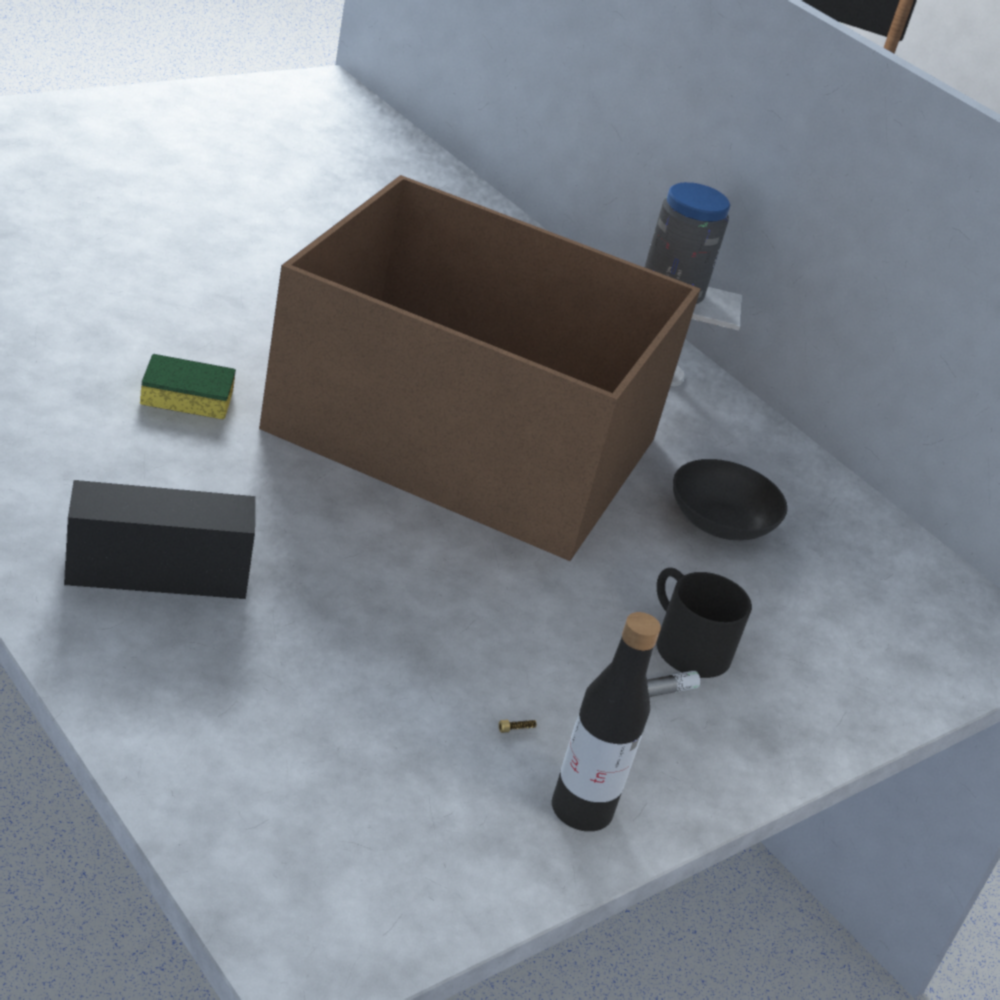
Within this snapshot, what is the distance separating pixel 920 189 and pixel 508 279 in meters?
0.502

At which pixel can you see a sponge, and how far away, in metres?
(187, 386), 1.903 metres

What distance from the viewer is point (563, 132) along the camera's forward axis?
239.7 centimetres

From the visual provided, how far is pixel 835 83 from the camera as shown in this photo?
198.3 cm

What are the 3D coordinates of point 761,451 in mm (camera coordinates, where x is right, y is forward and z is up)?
(334, 2100, 62)

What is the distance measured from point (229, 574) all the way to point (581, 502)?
39.3 cm

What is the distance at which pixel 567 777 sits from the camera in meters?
1.496

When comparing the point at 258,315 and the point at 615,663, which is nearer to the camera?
the point at 615,663

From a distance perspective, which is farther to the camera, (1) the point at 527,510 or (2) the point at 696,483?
(2) the point at 696,483

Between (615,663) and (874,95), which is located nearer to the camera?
(615,663)

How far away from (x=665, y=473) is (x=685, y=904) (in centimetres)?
65.8

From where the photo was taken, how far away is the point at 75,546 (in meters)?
1.613

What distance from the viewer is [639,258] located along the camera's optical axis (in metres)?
2.330

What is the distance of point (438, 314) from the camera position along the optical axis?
6.881 feet

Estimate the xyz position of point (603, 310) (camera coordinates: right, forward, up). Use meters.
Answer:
(0.126, 2.000, 0.231)

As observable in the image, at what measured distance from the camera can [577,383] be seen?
1718 millimetres

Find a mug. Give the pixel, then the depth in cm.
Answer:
(697, 634), 169.0 cm

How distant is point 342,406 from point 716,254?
54.2 cm

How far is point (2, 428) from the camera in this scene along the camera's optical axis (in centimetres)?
182.4
